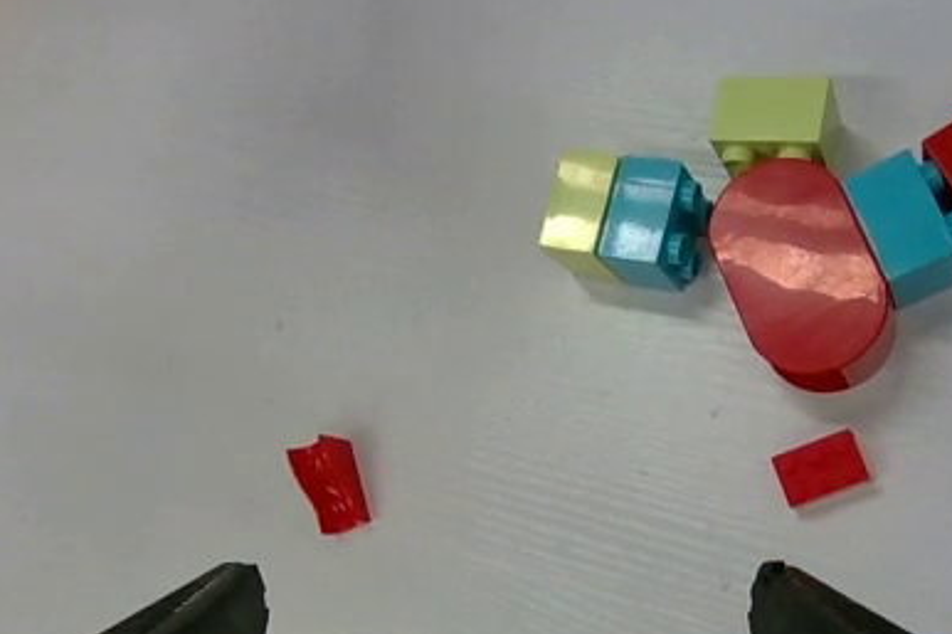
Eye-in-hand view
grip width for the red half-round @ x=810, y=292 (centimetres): 3.8
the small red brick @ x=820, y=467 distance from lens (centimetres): 27.8
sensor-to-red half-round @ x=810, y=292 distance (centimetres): 26.2
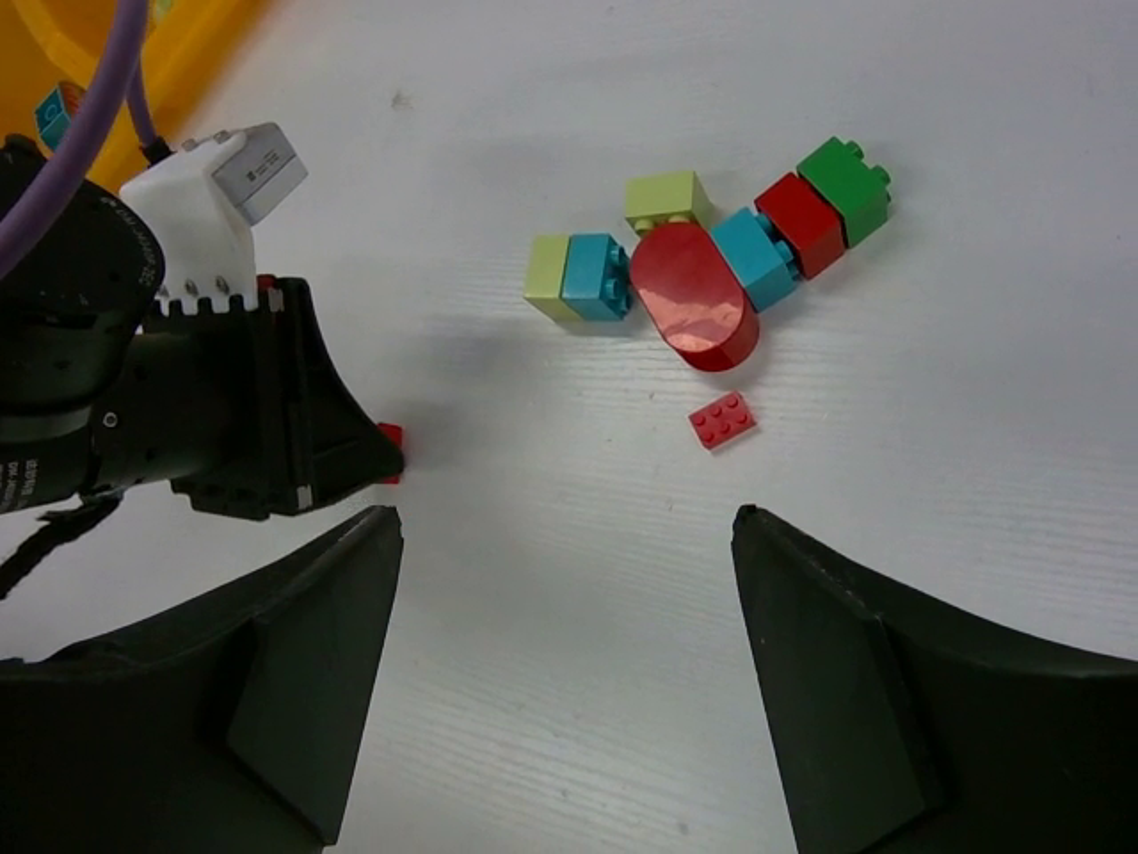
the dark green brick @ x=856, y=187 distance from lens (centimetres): 27.2
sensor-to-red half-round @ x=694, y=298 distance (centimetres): 29.2
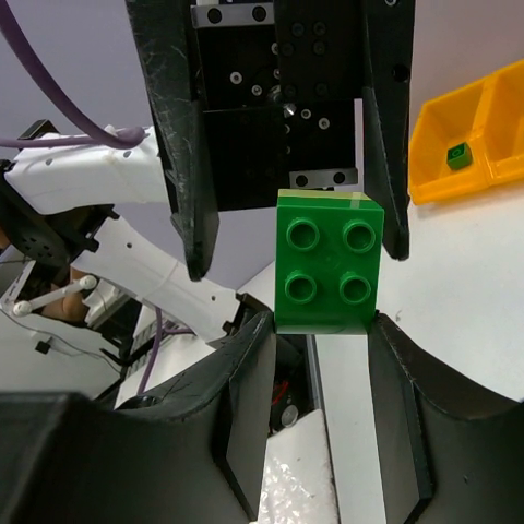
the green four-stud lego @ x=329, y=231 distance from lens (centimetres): 12.7
